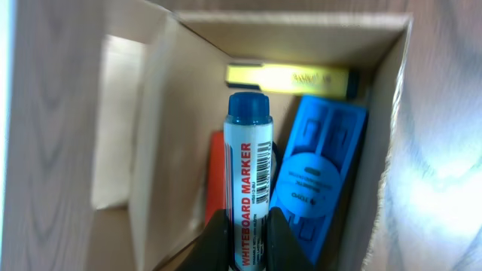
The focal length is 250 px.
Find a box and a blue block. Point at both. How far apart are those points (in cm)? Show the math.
Box: pixel (193, 41), depth ≈ 17.5 cm
Blue block: pixel (328, 124), depth ≈ 19.6 cm
Difference across the image ≈ 12.0 cm
Depth difference = 19.6 - 17.5 = 2.1 cm
Distance = √(difference across the image² + depth difference²) = √(12.0² + 2.1²) = 12.2 cm
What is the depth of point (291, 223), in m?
0.20
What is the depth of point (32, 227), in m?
0.38
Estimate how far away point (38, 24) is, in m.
0.36
